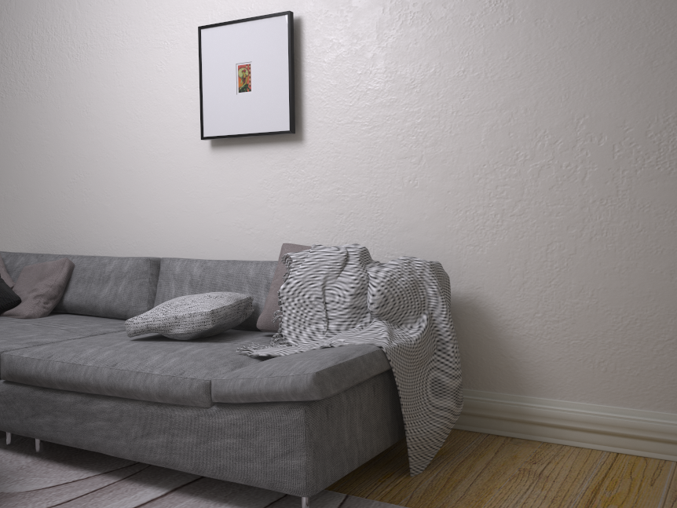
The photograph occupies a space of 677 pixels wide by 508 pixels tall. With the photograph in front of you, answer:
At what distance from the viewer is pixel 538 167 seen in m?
2.80

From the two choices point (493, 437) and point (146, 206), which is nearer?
point (493, 437)

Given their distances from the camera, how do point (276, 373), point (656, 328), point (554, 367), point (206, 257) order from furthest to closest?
point (206, 257) → point (554, 367) → point (656, 328) → point (276, 373)

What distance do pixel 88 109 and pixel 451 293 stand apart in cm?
250

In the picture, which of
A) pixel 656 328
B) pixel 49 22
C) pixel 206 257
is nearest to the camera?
pixel 656 328

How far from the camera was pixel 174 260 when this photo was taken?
11.5ft

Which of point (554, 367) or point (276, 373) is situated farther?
point (554, 367)

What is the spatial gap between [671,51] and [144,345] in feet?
7.48

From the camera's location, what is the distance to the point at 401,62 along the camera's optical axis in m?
3.10

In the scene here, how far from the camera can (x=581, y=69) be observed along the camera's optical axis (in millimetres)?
2690

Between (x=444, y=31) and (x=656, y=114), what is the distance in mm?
958

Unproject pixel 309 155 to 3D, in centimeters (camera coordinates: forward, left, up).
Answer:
(339, 14, 48)

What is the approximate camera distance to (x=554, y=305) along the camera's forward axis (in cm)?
280

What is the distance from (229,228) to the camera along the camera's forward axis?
368 centimetres

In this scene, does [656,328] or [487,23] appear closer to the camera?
[656,328]

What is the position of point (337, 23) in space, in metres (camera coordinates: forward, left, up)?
(3.27, 0.00, 1.08)

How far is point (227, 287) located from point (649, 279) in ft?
5.98

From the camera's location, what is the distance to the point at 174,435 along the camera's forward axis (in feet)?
7.72

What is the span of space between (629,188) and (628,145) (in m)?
0.17

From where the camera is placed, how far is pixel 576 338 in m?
2.76

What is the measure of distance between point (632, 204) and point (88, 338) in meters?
2.30

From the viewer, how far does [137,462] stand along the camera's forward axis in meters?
2.73

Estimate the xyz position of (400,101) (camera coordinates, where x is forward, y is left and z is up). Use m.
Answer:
(3.12, -0.28, 0.68)
